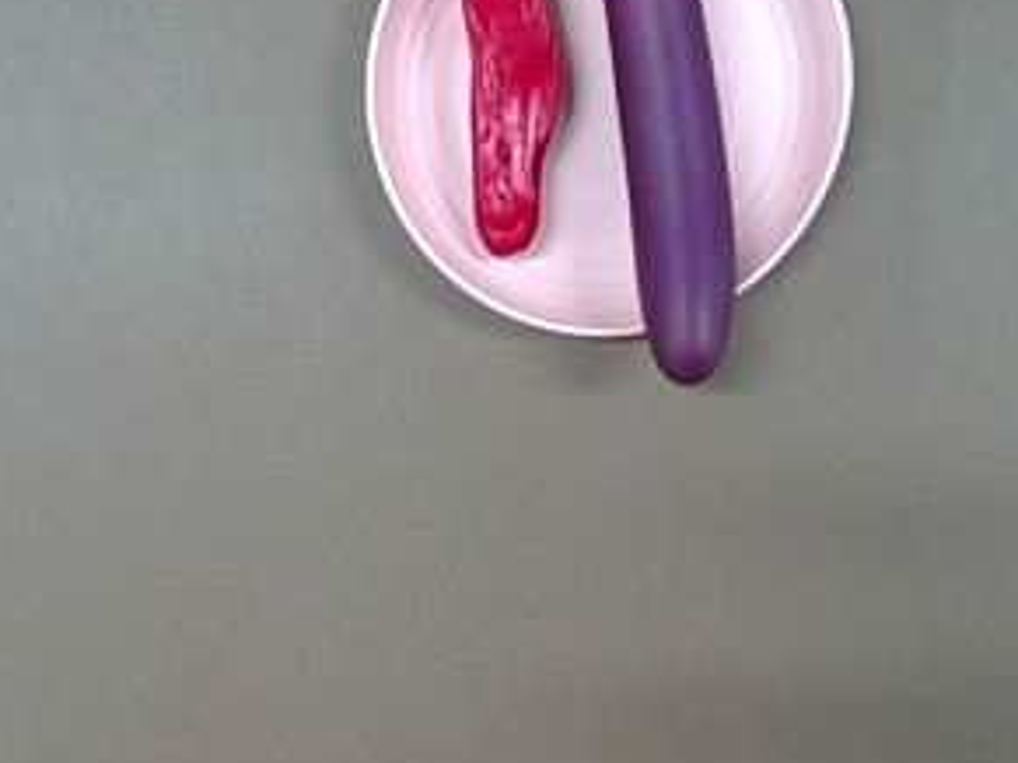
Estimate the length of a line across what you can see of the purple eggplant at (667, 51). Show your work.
Real size ≈ 3.6 cm
Endpoints: (615, 59), (708, 46)
Size in pixels = √((708 - 615)² + (59 - 46)²) = 94 px
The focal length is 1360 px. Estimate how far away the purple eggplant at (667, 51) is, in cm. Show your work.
Distance from the camera = focal length · real size / size in pixels = 1360 · 3.6 / 94 = 52.1 cm
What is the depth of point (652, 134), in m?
0.525
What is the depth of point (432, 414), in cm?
60.6
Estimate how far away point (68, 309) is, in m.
0.602
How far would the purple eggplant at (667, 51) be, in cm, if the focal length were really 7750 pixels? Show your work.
Distance from the camera = focal length · real size / size in pixels = 7750 · 3.6 / 94 = 296.8 cm
